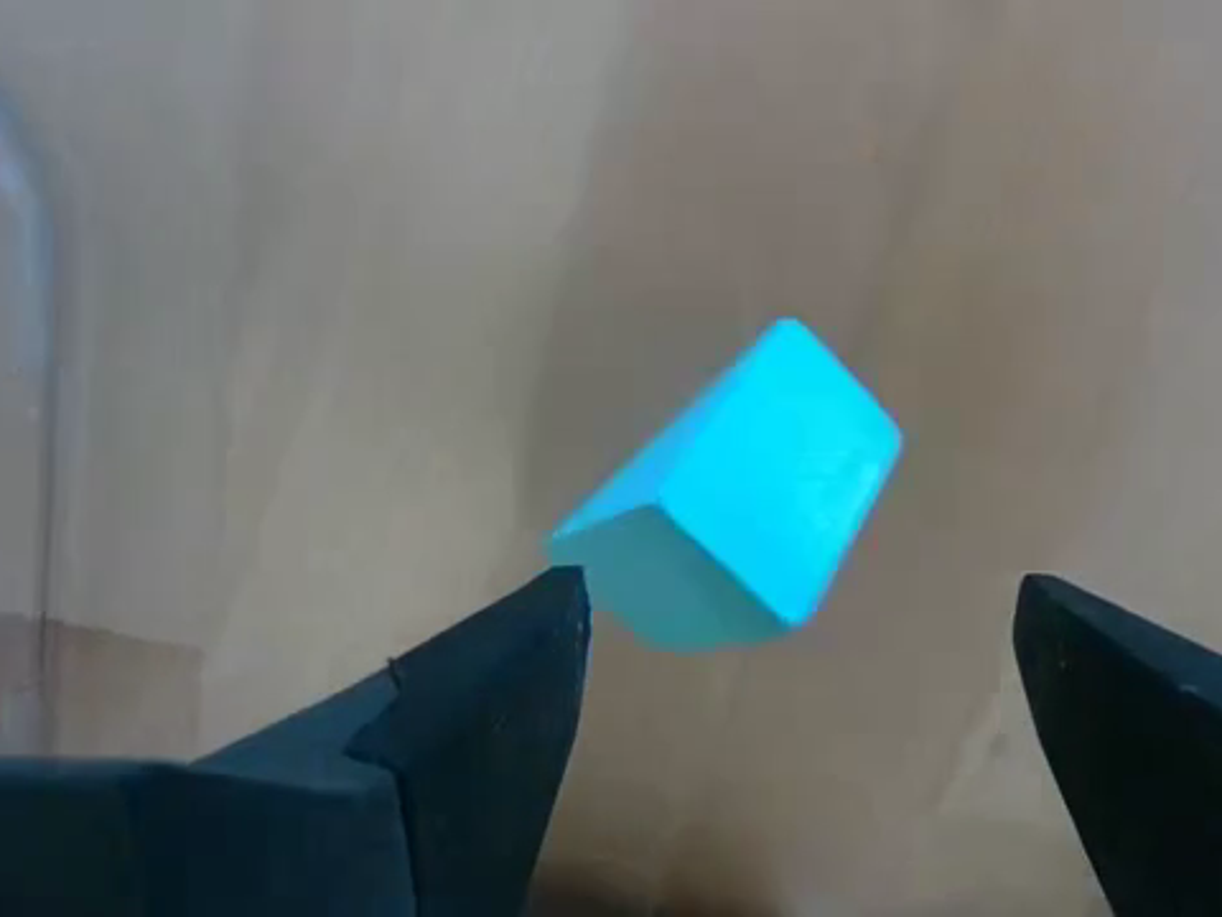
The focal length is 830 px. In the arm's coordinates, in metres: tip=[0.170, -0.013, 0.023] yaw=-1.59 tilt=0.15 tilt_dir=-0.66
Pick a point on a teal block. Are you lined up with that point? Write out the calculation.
Teal block: pixel (729, 497)
Spot straight below the gripper: (792, 599)
Error right in the picture ~ -0.008 m
Error up in the picture ~ 0.014 m
Picture right, in the arm's axes = (cos(yaw), sin(yaw)) = (cos(-1.59), sin(-1.59)) = (-0.019, -1.000)
Picture up, in the arm's axes = (-sin(yaw), cos(yaw)) = (1.000, -0.019)
Move = error right * picture right + error up * picture up = -0.008 * (-0.019, -1.000) + 0.014 * (1.000, -0.019) = (0.014, 0.008) m
Goal = tip + move = (0.170, -0.013) + (0.014, 0.008) = (0.184, -0.005) m
Distance to move = sqrt(0.014**2 + 0.008**2) = 0.016 m
Lined up (within 0.02 m)? 0.016 < 0.02, so yes
